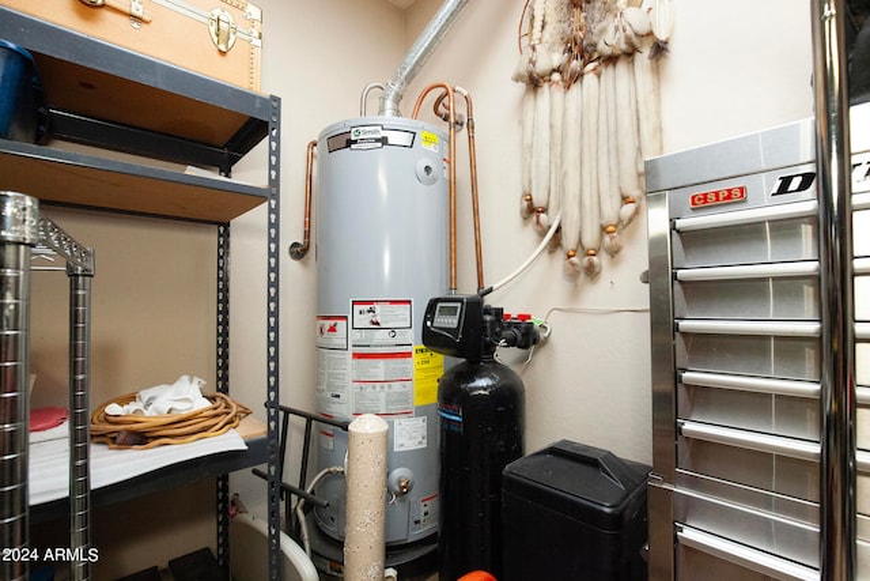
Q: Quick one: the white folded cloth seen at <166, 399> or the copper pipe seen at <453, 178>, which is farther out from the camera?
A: copper pipe
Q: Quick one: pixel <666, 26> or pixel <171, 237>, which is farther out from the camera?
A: pixel <171, 237>
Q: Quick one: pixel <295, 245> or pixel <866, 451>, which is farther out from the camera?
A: pixel <295, 245>
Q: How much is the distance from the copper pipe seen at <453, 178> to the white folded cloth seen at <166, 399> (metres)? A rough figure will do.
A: 1.2
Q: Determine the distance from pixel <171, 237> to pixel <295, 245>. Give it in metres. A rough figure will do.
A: 0.5
